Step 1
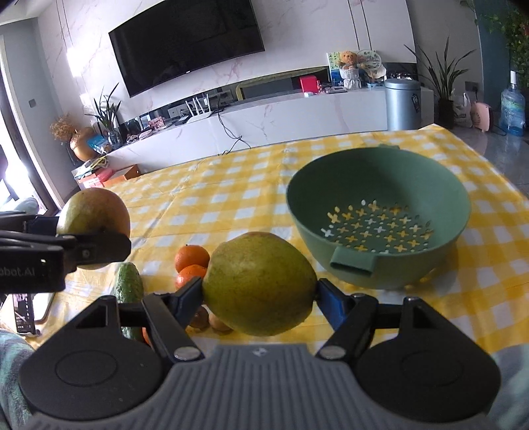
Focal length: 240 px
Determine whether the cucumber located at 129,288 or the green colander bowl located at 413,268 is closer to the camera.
the green colander bowl

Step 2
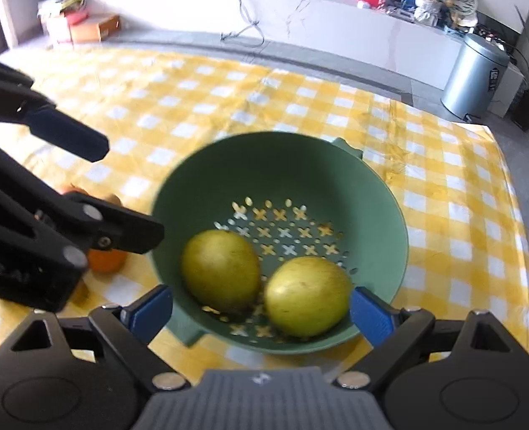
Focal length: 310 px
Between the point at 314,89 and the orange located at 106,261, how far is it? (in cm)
approximately 41.0cm

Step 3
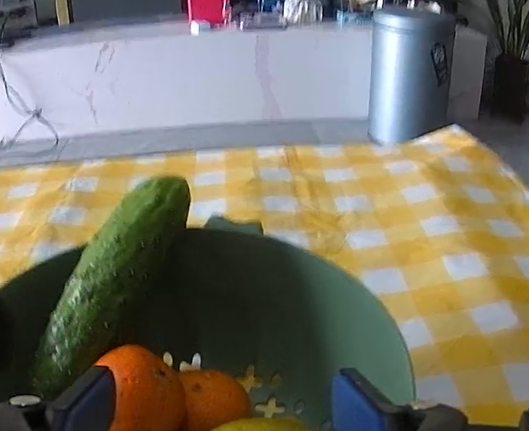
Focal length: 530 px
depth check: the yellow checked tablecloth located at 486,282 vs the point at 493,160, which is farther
the point at 493,160

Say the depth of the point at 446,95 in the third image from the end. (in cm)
approximately 131.9cm

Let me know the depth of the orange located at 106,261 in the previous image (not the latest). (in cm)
approximately 25.4cm

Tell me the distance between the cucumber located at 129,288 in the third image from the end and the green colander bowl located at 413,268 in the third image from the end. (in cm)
approximately 29.8cm

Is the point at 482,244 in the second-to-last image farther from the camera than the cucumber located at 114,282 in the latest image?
yep

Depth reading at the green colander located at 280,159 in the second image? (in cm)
approximately 29.7cm

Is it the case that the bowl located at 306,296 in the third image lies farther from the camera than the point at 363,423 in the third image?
yep

